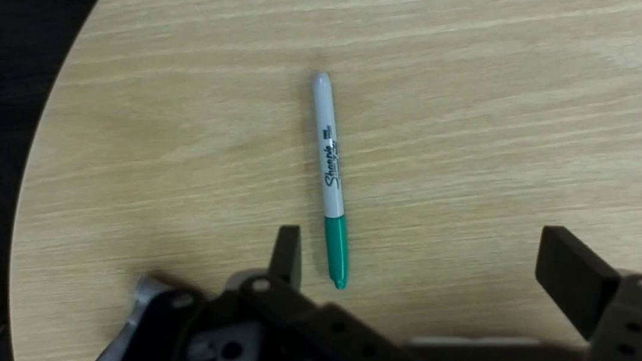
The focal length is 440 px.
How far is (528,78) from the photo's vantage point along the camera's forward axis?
0.806ft

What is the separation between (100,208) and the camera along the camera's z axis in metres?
0.30

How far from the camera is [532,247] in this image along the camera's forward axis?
272 mm

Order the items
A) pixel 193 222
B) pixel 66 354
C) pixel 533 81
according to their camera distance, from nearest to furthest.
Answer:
pixel 533 81 < pixel 193 222 < pixel 66 354

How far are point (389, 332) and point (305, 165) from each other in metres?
0.13

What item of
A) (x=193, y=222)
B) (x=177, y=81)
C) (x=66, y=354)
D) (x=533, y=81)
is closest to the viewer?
(x=533, y=81)

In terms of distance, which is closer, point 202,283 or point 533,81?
point 533,81

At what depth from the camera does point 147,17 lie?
0.26 m

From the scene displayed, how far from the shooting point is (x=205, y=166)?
11.14 inches

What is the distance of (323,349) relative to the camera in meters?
0.08

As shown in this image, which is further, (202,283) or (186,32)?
(202,283)

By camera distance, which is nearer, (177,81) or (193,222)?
(177,81)

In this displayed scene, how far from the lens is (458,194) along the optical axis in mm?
268

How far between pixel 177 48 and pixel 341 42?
3.80 inches

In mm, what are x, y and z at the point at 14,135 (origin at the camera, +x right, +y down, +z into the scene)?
(-756, -111, 1122)

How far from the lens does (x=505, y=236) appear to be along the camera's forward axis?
0.892 ft

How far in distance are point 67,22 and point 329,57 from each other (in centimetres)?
101.0

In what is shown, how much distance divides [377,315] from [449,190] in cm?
10.0

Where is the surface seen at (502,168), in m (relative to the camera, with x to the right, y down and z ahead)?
(0.109, -0.007, 0.261)

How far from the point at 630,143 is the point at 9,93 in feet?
4.15

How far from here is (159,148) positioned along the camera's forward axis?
0.928 ft

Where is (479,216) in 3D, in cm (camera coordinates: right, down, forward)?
(9.9, 2.2, 27.1)

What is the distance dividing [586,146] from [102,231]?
0.31m
